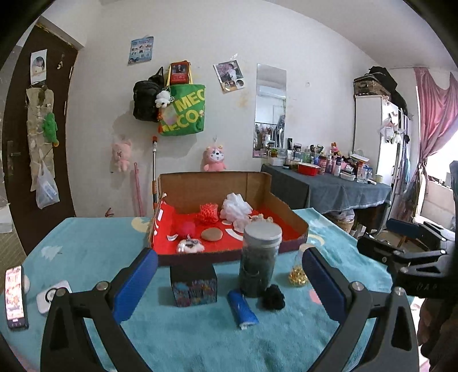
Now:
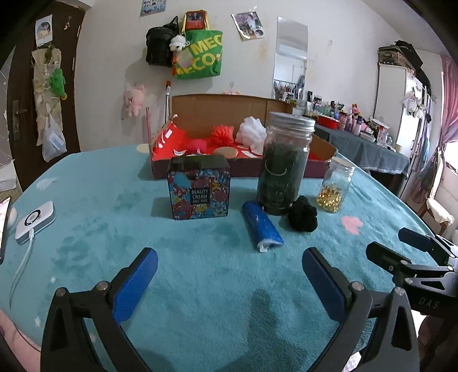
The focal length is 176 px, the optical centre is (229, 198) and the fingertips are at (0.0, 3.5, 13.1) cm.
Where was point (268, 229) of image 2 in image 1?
[246, 315]
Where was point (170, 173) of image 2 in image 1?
[173, 283]
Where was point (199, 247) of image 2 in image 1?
[199, 328]
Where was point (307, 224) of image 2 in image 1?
[277, 306]
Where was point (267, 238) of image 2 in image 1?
[246, 321]
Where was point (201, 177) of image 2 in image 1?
[195, 284]
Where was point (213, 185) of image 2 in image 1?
[205, 287]
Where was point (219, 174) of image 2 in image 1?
[209, 281]
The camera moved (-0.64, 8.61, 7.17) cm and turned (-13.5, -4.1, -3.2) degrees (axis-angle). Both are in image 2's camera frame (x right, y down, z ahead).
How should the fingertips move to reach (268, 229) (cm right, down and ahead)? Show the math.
Match in image 1: (246, 315)
Lens distortion: too large to triangulate
Depth ≈ 17.9 cm
Right of the camera = (x - centre x) · depth / focal length = (268 - 229) · 17.9 / 176 = 4.0 cm
Down from the camera = (y - centre y) · depth / focal length = (229 - 198) · 17.9 / 176 = 3.2 cm
Offset = (right, down, depth) - fingertips = (4.0, 3.2, 17.9) - (0.0, 3.5, 13.1) = (4.0, -0.3, 4.8) cm
Between the fingers? no
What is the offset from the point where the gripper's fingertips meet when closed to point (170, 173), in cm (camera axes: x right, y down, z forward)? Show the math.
Match in image 1: (173, 283)
Lens distortion: too large to triangulate
Depth ≈ 17.0 cm
Right of the camera ≈ -6.0 cm
Down from the camera ≈ -2.5 cm
Offset = (right, down, depth) - fingertips = (-6.0, -2.5, 17.0) - (0.0, 3.5, 13.1) = (-6.0, -6.0, 3.9) cm
Between the fingers? no
